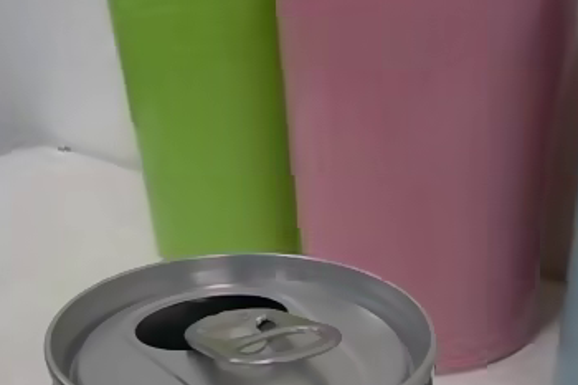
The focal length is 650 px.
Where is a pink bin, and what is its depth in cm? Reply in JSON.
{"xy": [421, 121], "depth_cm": 30.8}
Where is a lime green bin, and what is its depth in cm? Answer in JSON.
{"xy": [200, 70], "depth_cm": 40.9}
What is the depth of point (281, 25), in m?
0.339
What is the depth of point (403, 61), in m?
0.295
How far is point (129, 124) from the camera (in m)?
0.756
